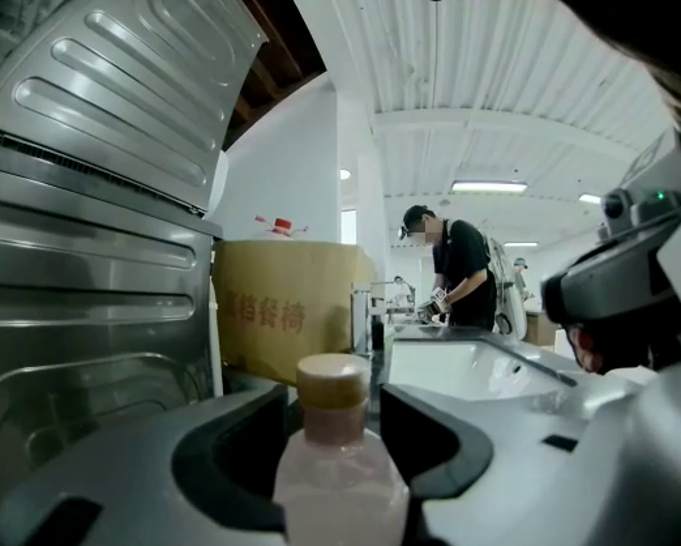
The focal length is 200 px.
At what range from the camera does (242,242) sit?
623 mm

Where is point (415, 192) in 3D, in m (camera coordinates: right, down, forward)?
(1.370, -1.489, 3.395)

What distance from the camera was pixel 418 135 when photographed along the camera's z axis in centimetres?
204.6

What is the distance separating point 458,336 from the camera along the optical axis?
0.588 m

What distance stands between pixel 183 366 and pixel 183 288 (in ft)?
0.479

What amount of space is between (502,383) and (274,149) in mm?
1765

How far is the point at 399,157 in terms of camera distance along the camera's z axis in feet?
8.201

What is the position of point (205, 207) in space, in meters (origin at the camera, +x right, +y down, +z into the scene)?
(-0.280, -0.143, 0.356)

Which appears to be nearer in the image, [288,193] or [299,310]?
[299,310]

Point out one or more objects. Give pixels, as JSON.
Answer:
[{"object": "tan cap", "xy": [333, 380]}, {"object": "bottle", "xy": [339, 491]}]

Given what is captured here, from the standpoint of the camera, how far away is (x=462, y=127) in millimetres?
1618

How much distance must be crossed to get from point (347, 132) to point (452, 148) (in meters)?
1.420

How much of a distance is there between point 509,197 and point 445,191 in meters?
1.422

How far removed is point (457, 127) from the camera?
1637 mm

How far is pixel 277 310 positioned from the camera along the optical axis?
1.789 feet

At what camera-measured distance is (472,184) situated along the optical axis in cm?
241.8

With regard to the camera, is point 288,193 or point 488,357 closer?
point 488,357

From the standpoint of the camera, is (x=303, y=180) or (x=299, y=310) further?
(x=303, y=180)
